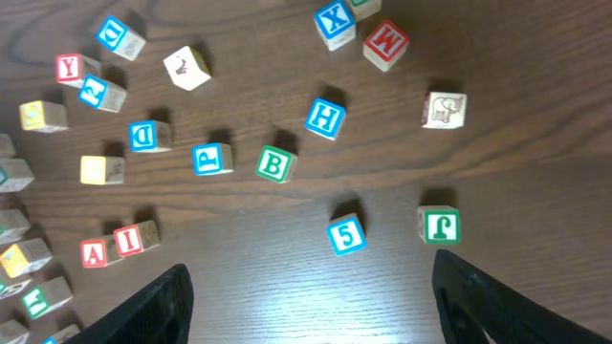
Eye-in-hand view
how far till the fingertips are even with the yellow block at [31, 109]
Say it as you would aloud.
twenty-seven centimetres
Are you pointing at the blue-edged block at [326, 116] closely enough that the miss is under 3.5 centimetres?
yes
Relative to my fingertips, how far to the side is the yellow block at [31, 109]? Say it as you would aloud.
left: thirty-one centimetres
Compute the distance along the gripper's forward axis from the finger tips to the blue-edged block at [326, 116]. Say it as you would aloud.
twenty-two centimetres
